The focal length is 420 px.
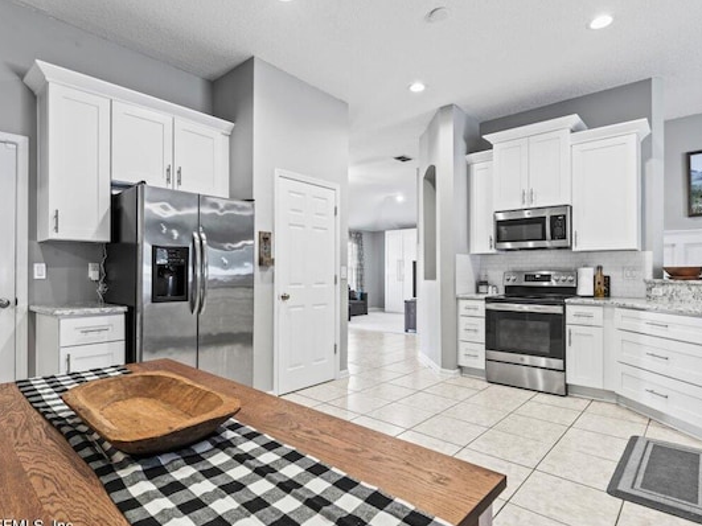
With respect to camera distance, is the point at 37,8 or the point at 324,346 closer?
the point at 37,8

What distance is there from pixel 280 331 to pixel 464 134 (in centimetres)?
310

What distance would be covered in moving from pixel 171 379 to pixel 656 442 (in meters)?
3.21

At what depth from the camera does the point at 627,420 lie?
3.26 m

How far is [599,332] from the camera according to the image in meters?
3.74

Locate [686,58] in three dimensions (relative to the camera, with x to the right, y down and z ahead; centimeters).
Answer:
(292, -178, 369)

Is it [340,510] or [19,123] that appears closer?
[340,510]

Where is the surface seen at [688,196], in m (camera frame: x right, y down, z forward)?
(3.94, -0.78, 4.94)

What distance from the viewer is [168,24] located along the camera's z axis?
324 cm

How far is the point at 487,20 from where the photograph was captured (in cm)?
319

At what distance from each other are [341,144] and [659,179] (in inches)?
123

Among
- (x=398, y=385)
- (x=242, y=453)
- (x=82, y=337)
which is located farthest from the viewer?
(x=398, y=385)

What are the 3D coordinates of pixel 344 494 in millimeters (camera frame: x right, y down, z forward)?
(-10, 360, 647)

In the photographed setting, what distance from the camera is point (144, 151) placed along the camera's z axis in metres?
3.38

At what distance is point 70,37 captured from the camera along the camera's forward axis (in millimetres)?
3268

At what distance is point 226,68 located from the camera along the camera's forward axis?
3956 millimetres

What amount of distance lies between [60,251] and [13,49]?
1.45 meters

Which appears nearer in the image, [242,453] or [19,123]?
[242,453]

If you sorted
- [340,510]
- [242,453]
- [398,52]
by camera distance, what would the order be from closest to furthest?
[340,510] < [242,453] < [398,52]

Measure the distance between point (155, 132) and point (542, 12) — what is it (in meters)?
3.11

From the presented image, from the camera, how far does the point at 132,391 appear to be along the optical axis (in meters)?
1.11

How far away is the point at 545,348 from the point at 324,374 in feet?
7.13

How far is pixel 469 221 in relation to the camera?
16.1 feet
